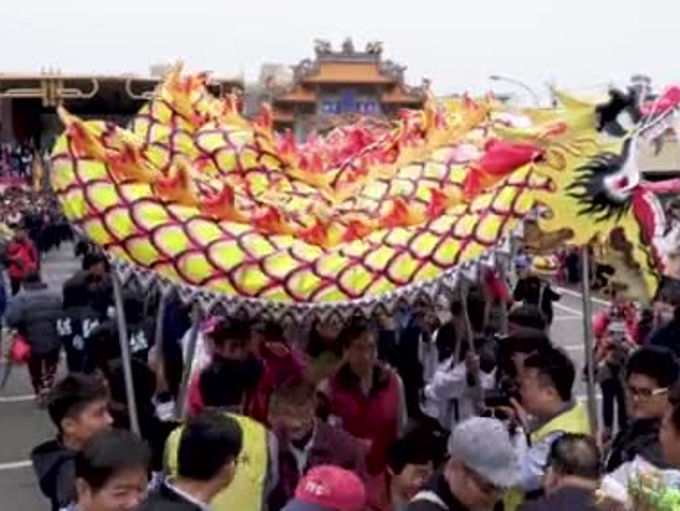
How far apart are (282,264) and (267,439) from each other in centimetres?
67

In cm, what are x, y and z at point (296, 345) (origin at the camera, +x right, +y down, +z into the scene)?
(-21, 43, 507)

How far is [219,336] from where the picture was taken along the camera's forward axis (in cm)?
470

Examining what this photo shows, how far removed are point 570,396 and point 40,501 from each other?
4.13 m

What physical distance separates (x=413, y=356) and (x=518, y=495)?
11.3 ft

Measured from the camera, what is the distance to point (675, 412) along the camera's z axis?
2841mm

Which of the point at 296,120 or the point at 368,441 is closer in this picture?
the point at 368,441

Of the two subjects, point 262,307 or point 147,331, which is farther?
point 147,331

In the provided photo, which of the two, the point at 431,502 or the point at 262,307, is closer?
the point at 431,502

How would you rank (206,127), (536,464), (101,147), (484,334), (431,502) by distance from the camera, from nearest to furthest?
1. (431,502)
2. (536,464)
3. (101,147)
4. (206,127)
5. (484,334)

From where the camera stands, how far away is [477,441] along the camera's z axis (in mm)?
2875

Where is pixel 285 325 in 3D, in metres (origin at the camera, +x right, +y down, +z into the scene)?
(-0.24, 0.32, 4.82)

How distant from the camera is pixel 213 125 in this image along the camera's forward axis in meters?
5.39

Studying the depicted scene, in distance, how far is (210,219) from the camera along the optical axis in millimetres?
4334

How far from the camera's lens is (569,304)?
17.9 m

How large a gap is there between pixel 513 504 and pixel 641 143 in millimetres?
1498

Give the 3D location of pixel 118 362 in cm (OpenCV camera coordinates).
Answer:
(-106, 51, 512)

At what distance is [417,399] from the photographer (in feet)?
22.7

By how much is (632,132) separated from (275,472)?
6.28 feet

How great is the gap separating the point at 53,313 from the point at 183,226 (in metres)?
5.19

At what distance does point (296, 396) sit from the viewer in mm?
4310

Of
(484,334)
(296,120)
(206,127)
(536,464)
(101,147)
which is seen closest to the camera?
(536,464)

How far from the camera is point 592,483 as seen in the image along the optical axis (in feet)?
10.2
